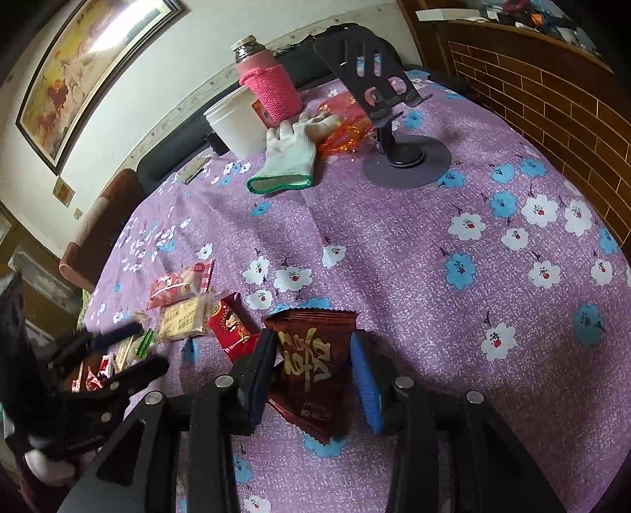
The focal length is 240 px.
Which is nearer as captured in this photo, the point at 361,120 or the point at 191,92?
the point at 361,120

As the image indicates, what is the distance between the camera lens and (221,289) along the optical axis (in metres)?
0.20

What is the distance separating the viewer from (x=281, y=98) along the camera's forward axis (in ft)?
1.12

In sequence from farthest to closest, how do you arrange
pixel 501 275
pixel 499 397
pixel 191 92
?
pixel 191 92
pixel 501 275
pixel 499 397

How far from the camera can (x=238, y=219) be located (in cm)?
24.6

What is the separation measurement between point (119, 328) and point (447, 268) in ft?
0.88

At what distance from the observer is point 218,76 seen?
1.09 meters

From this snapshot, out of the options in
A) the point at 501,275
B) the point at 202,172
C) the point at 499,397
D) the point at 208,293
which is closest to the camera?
the point at 499,397

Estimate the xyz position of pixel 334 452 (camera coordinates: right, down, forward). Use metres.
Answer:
(0.012, 0.092, 0.099)

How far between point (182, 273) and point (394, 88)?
26.2cm

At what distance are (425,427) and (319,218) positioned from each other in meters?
0.17

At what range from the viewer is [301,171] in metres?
0.22

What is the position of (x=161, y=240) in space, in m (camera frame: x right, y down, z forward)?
(-0.246, -0.051, 0.339)

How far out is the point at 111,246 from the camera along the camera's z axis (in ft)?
3.84

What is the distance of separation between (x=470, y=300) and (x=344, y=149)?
184 mm

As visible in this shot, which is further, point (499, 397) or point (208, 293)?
point (208, 293)

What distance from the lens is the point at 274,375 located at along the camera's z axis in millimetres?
106

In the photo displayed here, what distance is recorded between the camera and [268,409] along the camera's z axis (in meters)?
0.13

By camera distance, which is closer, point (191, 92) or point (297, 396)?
point (297, 396)

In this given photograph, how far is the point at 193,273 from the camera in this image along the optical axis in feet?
0.74

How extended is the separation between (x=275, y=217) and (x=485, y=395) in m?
0.21

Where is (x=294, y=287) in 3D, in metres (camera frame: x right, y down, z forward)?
(-0.012, 0.010, 0.165)

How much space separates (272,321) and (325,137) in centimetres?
21.2
